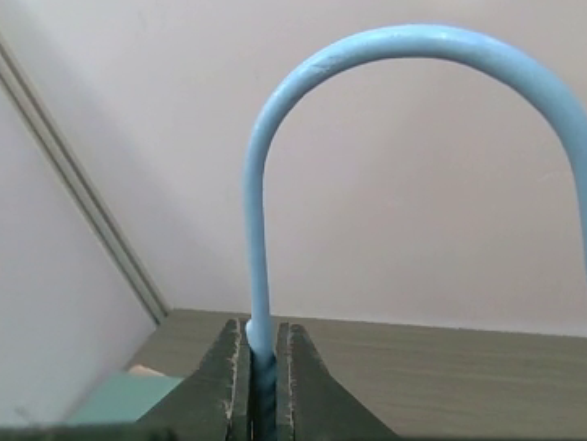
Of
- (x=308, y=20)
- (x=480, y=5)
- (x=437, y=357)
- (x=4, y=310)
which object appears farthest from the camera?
(x=4, y=310)

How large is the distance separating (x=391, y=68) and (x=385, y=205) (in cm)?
17.2

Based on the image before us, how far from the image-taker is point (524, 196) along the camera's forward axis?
2.195ft

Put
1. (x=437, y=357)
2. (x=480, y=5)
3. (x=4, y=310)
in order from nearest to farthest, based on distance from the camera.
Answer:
1. (x=480, y=5)
2. (x=437, y=357)
3. (x=4, y=310)

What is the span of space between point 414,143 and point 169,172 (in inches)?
14.63

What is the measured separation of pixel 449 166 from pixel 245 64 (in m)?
0.256

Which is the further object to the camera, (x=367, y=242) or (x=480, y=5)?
(x=367, y=242)

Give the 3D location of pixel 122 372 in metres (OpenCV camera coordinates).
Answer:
(-0.278, 0.246, 1.008)

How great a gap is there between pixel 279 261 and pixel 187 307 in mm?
269

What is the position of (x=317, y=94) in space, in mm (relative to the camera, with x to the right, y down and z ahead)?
(25, -138, 715)

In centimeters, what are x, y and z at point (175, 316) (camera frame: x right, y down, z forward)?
(-20.7, 17.0, 110.4)

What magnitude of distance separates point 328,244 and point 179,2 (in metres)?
0.347

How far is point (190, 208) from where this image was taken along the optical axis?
0.931 metres

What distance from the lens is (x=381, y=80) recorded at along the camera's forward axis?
2.190ft

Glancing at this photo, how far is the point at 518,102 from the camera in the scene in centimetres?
61.4

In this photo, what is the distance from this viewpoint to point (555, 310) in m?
0.735

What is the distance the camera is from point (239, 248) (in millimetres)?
937

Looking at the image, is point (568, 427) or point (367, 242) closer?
point (568, 427)

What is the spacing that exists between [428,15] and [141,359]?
0.707 meters

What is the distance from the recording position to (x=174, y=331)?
1067 mm

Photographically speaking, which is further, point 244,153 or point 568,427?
point 244,153

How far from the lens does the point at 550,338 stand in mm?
745

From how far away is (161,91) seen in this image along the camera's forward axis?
0.820m
